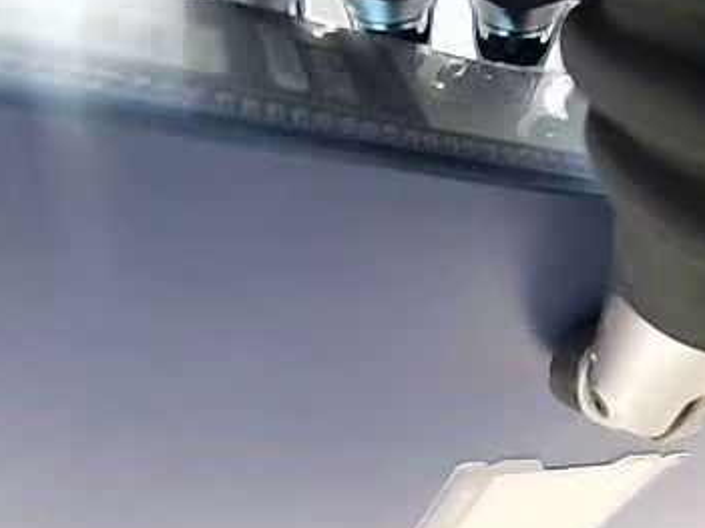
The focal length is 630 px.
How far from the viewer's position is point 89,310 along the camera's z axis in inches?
3.62

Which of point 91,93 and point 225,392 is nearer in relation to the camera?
point 91,93

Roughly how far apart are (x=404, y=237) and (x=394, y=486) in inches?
2.84

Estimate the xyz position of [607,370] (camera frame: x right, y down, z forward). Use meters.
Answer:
(0.043, 0.018, 0.101)

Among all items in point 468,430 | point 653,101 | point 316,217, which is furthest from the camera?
point 468,430

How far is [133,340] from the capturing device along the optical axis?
3.81 inches

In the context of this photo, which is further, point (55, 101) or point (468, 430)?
point (468, 430)

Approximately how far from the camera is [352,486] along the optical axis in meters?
0.136

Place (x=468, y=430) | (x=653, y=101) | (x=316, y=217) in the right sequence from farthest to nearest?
(x=468, y=430) → (x=316, y=217) → (x=653, y=101)

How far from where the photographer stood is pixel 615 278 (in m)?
0.095

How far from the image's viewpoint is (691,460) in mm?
150

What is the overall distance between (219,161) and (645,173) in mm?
51

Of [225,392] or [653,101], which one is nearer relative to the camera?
[653,101]

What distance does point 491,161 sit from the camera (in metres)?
0.088

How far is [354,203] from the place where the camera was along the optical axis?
88 mm

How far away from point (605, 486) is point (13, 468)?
13.2 cm

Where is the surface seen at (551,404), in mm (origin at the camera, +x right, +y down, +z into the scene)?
(43, 31, 131)

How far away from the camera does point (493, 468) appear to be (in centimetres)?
14.3

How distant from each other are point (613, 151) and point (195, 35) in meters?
0.052

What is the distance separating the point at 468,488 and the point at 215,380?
75 mm

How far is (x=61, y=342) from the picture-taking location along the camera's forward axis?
0.095 metres

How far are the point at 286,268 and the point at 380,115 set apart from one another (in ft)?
0.083

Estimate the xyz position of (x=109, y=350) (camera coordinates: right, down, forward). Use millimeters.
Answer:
(-34, 13, 97)
